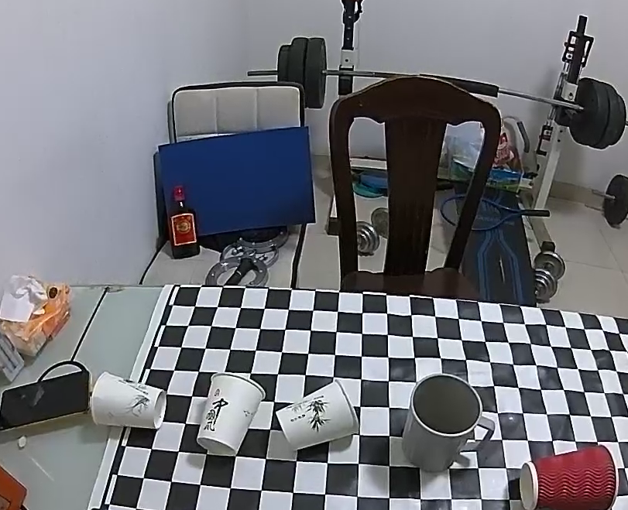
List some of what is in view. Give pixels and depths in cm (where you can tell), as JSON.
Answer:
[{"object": "grey mug", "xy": [441, 422]}, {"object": "red ribbed paper cup", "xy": [571, 477], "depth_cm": 45.0}, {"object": "white paper cup", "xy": [228, 412], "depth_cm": 54.5}, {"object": "dark wooden chair", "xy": [413, 189], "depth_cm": 118.9}]

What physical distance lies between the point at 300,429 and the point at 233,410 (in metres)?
0.09

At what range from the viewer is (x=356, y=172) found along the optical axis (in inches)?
92.23

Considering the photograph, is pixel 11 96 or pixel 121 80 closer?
pixel 11 96

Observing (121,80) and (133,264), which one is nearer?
(121,80)

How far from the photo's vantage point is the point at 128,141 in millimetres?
1134

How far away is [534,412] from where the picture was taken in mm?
598

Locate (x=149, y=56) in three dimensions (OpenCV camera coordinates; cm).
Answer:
(-43.5, -56.2, 117.1)

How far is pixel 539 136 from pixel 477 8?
0.70 meters

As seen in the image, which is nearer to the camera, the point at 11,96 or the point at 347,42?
the point at 11,96

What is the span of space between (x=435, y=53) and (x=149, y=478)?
7.079 ft

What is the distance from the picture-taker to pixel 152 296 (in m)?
0.79

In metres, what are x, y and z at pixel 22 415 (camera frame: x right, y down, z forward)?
(-0.436, 0.212, 0.580)

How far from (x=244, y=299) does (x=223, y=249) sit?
2.047 feet

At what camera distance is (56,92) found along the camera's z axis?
0.79 meters

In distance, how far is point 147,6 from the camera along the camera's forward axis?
3.602 feet

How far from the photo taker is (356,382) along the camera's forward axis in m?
0.65

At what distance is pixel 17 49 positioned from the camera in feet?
2.14
